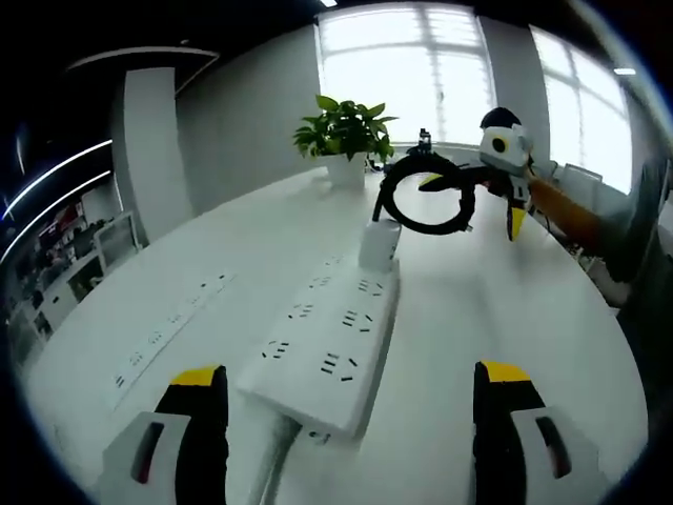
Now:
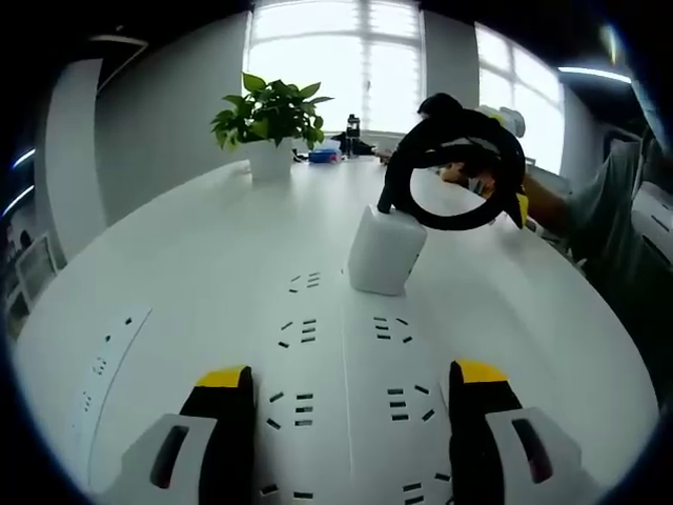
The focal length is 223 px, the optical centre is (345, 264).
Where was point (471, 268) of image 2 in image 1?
[474, 269]
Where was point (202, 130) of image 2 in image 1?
[284, 139]
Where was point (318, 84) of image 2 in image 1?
[383, 105]
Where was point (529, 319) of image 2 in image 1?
[508, 313]
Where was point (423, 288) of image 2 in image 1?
[423, 276]
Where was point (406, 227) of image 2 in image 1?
[390, 228]
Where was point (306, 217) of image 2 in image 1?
[363, 221]
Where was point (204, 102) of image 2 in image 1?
[286, 110]
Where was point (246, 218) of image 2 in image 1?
[318, 219]
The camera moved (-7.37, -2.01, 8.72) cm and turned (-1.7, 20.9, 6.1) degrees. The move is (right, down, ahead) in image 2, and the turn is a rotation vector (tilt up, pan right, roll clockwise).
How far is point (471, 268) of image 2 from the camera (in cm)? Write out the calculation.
Match in image 1: (474, 269)
Lens distortion: too large to triangulate
Estimated depth ≈ 22.2 cm
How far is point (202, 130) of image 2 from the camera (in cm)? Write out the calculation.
Match in image 1: (284, 139)
Lens distortion: too large to triangulate
Estimated depth ≈ 153.5 cm
